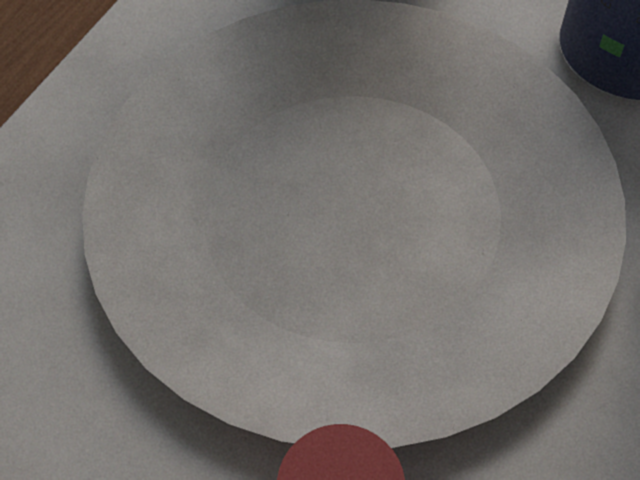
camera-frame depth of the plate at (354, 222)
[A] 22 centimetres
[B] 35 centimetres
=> B
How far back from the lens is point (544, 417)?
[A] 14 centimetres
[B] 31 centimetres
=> B
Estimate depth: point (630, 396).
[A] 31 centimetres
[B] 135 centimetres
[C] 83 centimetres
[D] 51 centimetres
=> A
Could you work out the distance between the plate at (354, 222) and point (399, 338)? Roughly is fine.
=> 5 centimetres
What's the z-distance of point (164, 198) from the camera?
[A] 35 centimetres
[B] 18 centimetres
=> A
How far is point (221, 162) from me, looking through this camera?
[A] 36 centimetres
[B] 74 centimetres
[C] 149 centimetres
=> A
